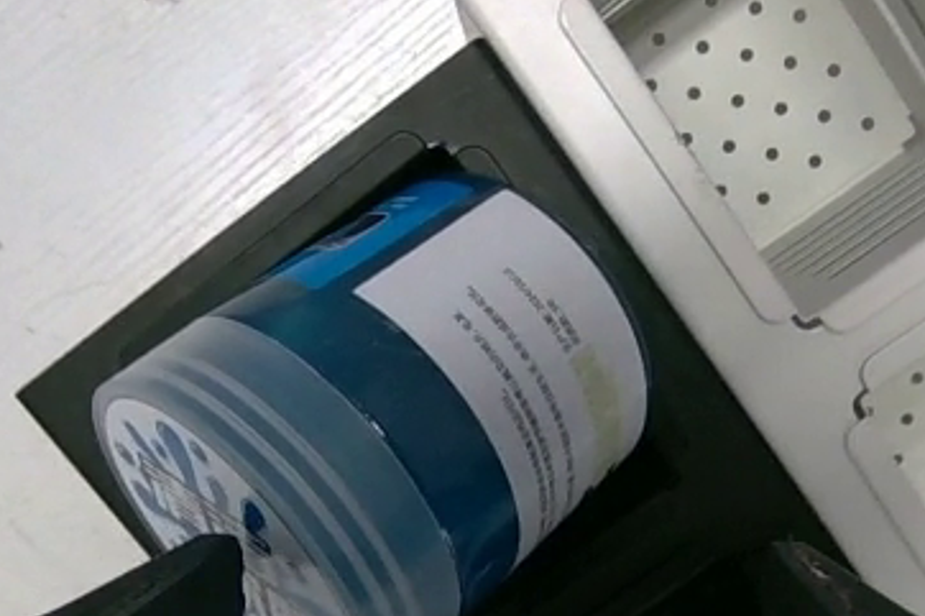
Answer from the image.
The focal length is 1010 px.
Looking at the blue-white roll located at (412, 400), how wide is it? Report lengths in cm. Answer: I'd put it at 7.1 cm.
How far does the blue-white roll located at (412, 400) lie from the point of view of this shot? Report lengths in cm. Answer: Maybe 14.0 cm.
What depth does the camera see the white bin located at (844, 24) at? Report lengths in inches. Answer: Roughly 10.9 in.
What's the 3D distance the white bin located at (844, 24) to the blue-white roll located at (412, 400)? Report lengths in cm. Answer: Around 20.5 cm.
